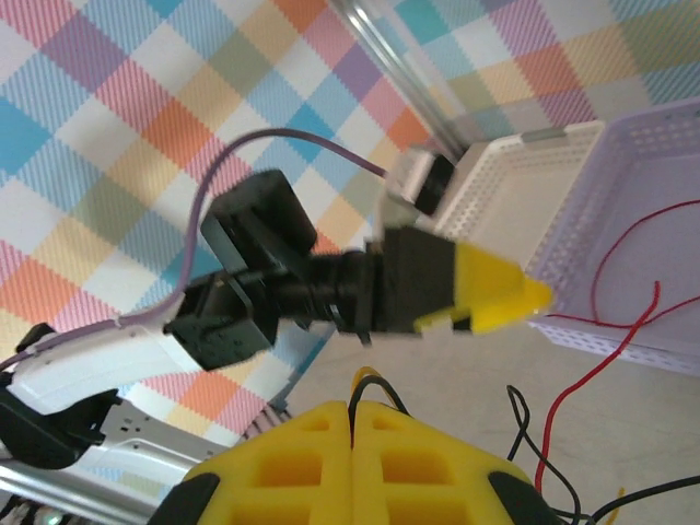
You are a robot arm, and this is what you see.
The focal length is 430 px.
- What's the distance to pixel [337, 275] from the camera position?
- 30.7 cm
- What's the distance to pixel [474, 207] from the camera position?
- 75.6 cm
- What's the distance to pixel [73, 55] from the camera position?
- 66.1 cm
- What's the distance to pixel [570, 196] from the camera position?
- 55.5 cm
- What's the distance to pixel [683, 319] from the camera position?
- 44.5 cm
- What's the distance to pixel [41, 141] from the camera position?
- 65.8 cm
